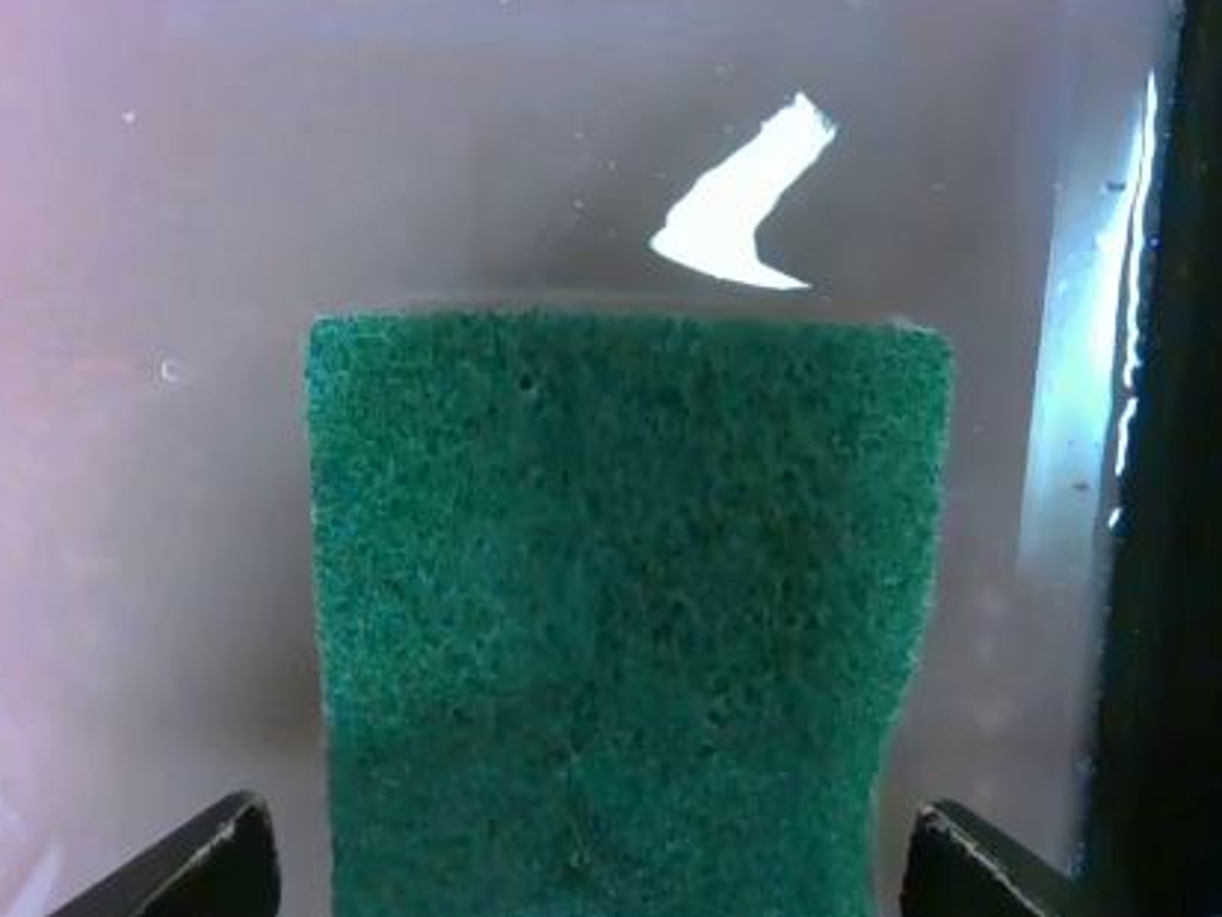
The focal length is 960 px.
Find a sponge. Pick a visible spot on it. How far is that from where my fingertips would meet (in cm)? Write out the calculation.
Where the fingertips would meet: pixel (584, 848), depth ≈ 9.5 cm
Sponge: pixel (625, 489), depth ≈ 8.2 cm
Ahead = object depth - fingertip depth = 8.2 - 9.5 = -1.3 cm
Right of the fingertips ≈ 0.4 cm
Down from the fingertips ≈ -3.5 cm
Straight-line distance = √(ahead² + right² + down²) = √((-1.3)² + 0.4² + (-3.5)²) = 3.8 cm
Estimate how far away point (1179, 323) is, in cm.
10.2
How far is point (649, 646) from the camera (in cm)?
8.3
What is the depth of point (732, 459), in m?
0.081
